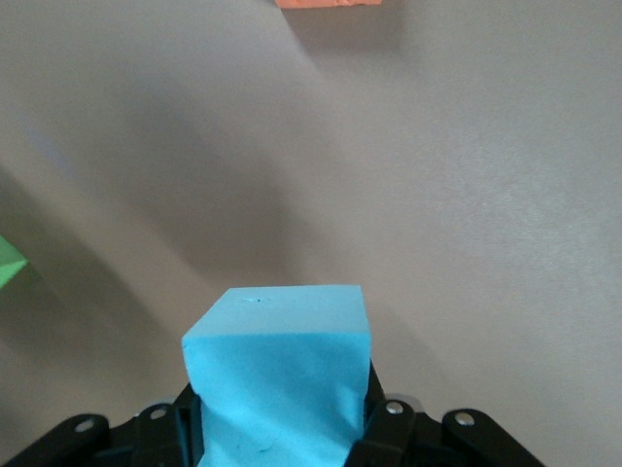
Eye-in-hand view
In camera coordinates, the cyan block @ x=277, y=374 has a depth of 4.6 inches.
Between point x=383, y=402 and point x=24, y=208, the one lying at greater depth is point x=24, y=208.
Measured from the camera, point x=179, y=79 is 9.7 inches away.
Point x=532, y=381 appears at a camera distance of 10.4 inches.
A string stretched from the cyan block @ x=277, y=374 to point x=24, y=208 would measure 10.9 inches.
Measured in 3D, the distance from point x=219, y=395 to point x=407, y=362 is 7.3 inches.
